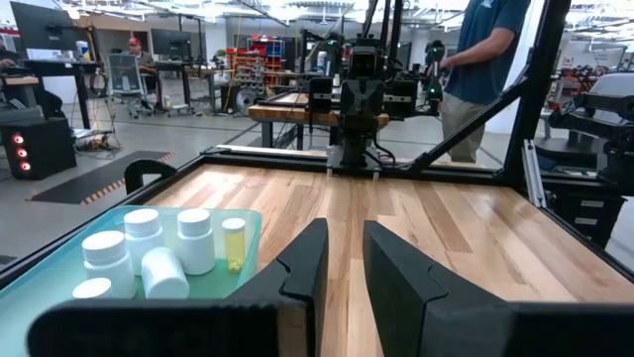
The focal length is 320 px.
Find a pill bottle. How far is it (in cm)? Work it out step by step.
Pixel: (234, 224)
Edge pixels: (233, 218), (233, 271)
Apparent size = 271 - 218 = 53 px
True size ≈ 6.7 cm
Distance = focal length · true size / apparent size = 320 · 6.7 / 53 = 40.5 cm
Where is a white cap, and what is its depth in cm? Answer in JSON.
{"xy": [142, 222], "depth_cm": 35.5}
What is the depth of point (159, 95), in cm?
546.4
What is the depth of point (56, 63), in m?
3.373
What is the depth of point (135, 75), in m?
5.207
